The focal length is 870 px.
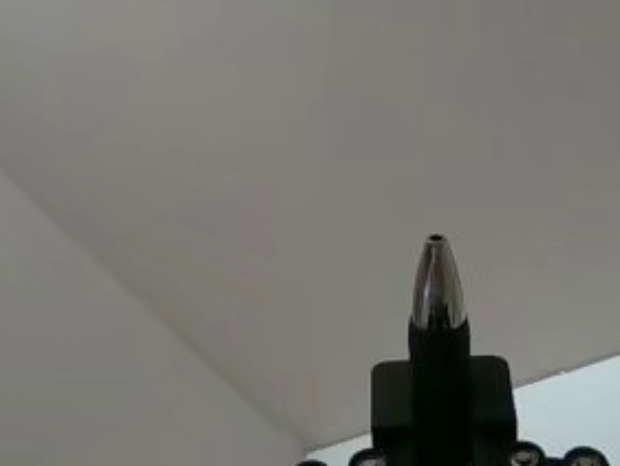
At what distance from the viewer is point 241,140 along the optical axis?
0.638 metres

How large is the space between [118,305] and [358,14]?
0.435 metres

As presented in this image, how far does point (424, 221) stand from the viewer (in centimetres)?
58.8

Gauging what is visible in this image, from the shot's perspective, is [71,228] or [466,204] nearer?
[466,204]

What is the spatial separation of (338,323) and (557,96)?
0.338 metres

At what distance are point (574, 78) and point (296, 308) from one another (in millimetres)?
379

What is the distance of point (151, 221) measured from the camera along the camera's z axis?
0.799 m

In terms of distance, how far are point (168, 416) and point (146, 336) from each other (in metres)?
0.074

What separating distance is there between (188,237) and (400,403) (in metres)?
0.627

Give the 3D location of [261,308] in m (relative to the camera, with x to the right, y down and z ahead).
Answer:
(-0.041, 0.065, 0.794)

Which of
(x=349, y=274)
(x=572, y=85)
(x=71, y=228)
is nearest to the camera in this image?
(x=572, y=85)

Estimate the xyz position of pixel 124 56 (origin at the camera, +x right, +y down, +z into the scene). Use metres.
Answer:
(-0.134, -0.130, 0.643)

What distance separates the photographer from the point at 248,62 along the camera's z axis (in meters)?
0.578

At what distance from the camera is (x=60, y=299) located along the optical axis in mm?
808

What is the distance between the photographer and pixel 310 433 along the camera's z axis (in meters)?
0.918

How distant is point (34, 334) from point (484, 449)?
68.6 cm

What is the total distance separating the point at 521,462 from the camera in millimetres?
150

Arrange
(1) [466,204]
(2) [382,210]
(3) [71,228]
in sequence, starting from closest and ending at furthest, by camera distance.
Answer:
(1) [466,204] < (2) [382,210] < (3) [71,228]

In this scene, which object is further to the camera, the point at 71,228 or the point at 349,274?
the point at 71,228

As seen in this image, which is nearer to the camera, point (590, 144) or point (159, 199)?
point (590, 144)

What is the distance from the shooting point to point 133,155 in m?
0.736

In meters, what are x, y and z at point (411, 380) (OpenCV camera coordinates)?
(0.019, 0.027, 0.164)

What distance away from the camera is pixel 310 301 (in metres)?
0.740
